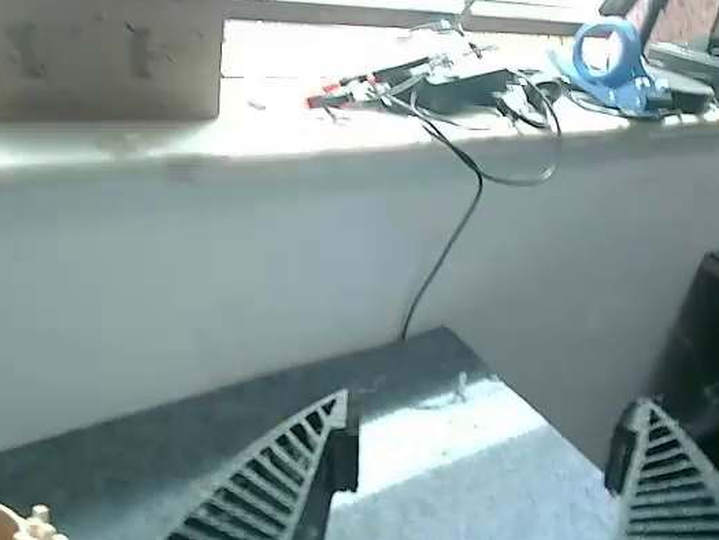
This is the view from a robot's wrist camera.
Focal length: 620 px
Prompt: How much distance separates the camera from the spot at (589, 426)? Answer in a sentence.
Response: The estimated depth of the spot at (589, 426) from the camera is 1.136 m.

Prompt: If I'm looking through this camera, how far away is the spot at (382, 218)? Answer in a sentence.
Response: From the lens, the spot at (382, 218) is about 0.601 m away.

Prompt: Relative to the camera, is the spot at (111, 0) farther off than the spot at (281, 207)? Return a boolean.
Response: False

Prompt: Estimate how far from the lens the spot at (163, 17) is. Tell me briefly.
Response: The spot at (163, 17) sits 0.456 m from the camera.

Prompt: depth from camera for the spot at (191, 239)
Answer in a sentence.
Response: The distance from the camera to the spot at (191, 239) is 0.509 m.

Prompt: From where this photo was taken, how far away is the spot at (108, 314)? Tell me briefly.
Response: The scene depth at the spot at (108, 314) is 0.509 m.

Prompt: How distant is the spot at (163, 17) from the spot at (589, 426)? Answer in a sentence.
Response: In the real scene, the spot at (589, 426) and the spot at (163, 17) are separated by 1.008 m, point to point.

